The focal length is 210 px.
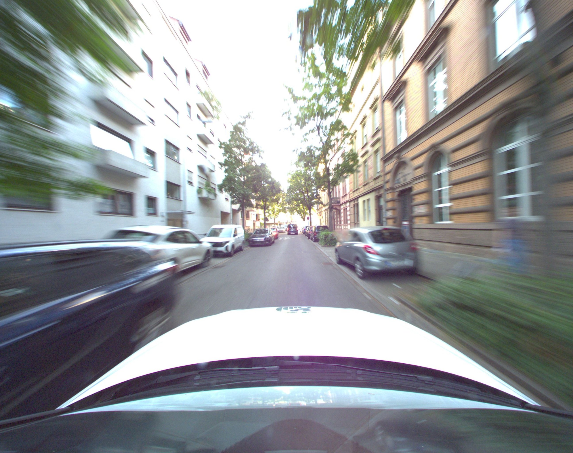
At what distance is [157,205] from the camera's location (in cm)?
1329

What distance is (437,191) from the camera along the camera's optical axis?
10530 millimetres

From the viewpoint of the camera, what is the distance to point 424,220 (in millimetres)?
10753

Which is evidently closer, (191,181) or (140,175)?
(140,175)

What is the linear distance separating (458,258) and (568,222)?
2936 mm

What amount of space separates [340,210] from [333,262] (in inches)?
849

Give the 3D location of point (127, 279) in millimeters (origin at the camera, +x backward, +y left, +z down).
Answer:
(-2459, 1873, 612)

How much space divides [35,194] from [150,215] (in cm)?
960

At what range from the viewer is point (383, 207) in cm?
1557

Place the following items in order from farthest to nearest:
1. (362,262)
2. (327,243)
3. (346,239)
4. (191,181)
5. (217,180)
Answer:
(217,180), (191,181), (327,243), (346,239), (362,262)

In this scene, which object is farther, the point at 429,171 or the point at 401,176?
the point at 401,176

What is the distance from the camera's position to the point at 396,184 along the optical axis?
523 inches

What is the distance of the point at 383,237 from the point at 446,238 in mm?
5217

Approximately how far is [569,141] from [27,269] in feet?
31.4

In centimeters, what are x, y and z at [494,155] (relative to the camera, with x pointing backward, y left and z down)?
(-726, -691, -233)

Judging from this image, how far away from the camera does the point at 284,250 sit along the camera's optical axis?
1416 cm

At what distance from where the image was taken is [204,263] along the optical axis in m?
8.81

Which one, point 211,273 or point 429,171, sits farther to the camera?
point 429,171

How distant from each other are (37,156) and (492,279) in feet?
23.9

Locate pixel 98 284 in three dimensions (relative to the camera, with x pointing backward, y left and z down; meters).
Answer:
(-2.11, 1.89, 0.58)

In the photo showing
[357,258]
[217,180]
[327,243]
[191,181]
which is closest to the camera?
[357,258]

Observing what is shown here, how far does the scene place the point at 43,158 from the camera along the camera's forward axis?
3736 mm

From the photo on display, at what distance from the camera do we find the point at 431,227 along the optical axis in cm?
1014
